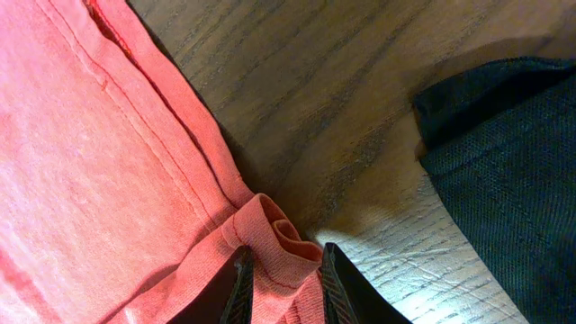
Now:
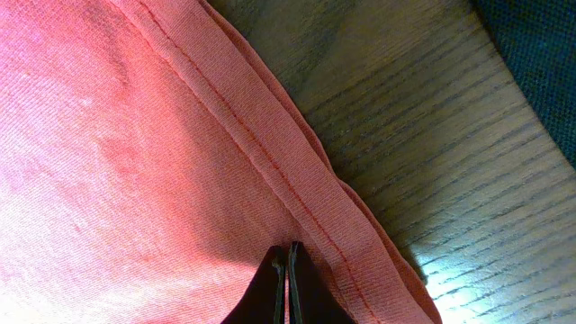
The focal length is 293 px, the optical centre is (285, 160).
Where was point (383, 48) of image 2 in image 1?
[375, 213]
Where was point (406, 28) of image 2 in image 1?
[390, 201]
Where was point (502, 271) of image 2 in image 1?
out of view
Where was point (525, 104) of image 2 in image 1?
[478, 259]
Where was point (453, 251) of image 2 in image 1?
out of view
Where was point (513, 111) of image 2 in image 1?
[470, 262]
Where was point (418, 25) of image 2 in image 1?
[398, 200]
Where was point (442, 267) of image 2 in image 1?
out of view
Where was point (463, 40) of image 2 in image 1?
[431, 213]
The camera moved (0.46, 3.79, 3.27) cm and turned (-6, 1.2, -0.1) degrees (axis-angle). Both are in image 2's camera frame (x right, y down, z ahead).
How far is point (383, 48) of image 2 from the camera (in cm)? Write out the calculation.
Match in image 1: (375, 213)
Lens distortion: small
Without the rotation = (375, 213) rotated by (6, -1.2, 0.1) degrees = (367, 182)
Shift in y = 182 - 48 = 134 px
Pixels from centre = 182 - 160 = 22 px
Depth = (focal length × move down - pixels from centre × move ahead) / shift = (293 × 3.79 - 22 × 3.27) / 134 = (1110.47 - 71.94) / 134 = 1038.53 / 134 = 7.8 cm
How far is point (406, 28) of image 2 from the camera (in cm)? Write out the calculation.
Match in image 1: (390, 201)
Lens distortion: small
Without the rotation = (390, 201) rotated by (6, -1.2, 0.1) degrees = (382, 170)
Shift in y = 170 - 28 = 142 px
Pixels from centre = 170 - 160 = 10 px
Depth = (focal length × move down - pixels from centre × move ahead) / shift = (293 × 3.79 - 10 × 3.27) / 142 = (1110.47 - 32.7) / 142 = 1077.77 / 142 = 7.6 cm
